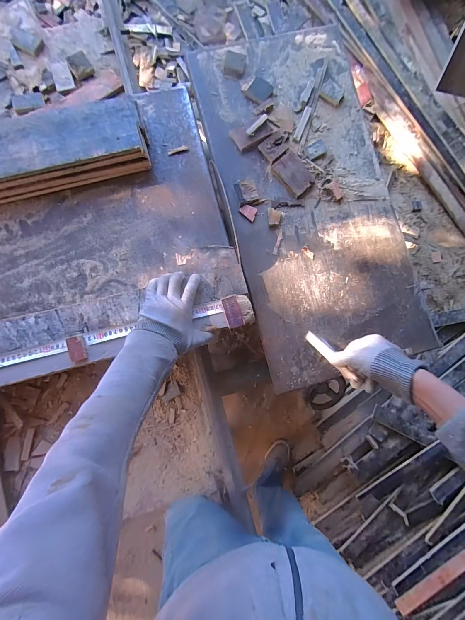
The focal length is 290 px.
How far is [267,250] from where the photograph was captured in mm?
650

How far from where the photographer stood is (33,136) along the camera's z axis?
1.896ft

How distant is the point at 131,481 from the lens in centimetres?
66.8

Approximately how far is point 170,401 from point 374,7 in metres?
1.959

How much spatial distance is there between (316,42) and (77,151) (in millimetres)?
615

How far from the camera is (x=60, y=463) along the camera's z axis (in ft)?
0.952

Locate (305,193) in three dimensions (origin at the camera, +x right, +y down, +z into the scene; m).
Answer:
(0.167, -0.267, 0.665)

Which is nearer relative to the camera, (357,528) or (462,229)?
(357,528)

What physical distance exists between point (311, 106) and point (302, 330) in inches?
20.83

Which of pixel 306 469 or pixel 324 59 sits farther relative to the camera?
pixel 306 469

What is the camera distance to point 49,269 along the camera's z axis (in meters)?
0.614

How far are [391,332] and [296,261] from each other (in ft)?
0.887

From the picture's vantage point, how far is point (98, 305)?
1.899ft

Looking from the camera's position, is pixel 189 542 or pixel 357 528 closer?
pixel 189 542

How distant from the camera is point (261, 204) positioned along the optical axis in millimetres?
650

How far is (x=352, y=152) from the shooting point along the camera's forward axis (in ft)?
2.266

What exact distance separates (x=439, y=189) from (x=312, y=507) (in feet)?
5.510

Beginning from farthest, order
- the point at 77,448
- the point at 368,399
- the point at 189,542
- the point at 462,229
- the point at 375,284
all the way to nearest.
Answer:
the point at 462,229 → the point at 368,399 → the point at 375,284 → the point at 189,542 → the point at 77,448

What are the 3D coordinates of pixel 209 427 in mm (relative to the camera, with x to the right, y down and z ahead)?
(-53, 267, 655)

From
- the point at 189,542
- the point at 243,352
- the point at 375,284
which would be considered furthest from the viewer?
the point at 243,352

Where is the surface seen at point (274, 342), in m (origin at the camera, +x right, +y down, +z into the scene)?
(0.091, 0.071, 0.633)

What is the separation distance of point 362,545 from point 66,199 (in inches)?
66.73

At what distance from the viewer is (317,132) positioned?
0.685m
